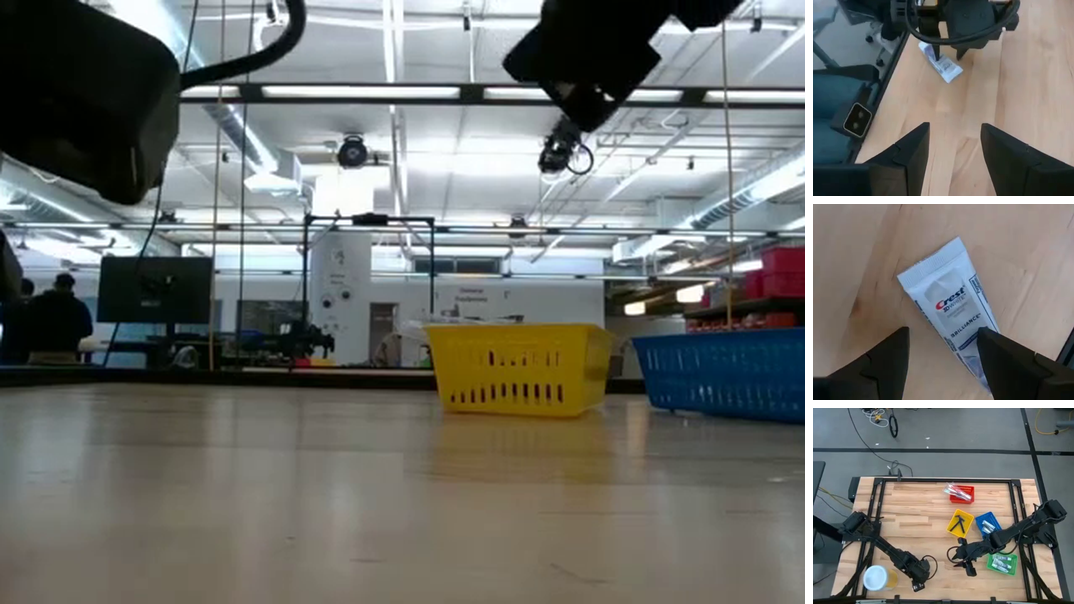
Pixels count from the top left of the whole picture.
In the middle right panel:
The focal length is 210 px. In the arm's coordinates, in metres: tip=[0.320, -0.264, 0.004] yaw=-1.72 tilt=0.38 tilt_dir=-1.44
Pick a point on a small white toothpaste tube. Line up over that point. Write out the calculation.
Small white toothpaste tube: pixel (952, 310)
Going straight down, the gripper lands at: (945, 338)
Offset right in the picture ~ 0.002 m
Offset up in the picture ~ 0.016 m
Picture right, in the arm's axes = (cos(yaw), sin(yaw)) = (cos(-1.72), sin(-1.72)) = (-0.149, -0.989)
Picture up, in the arm's axes = (-sin(yaw), cos(yaw)) = (0.989, -0.149)
Move = offset right * picture right + offset up * picture up = 0.002 * (-0.149, -0.989) + 0.016 * (0.989, -0.149) = (0.016, -0.004) m
New position = tip + move = (0.320, -0.264) + (0.016, -0.004) = (0.336, -0.268) m
Distance to move = sqrt(0.016**2 + (-0.004)**2) = 0.016 m
Lined up before moving (within 0.02 m)? 0.016 < 0.02, so yes
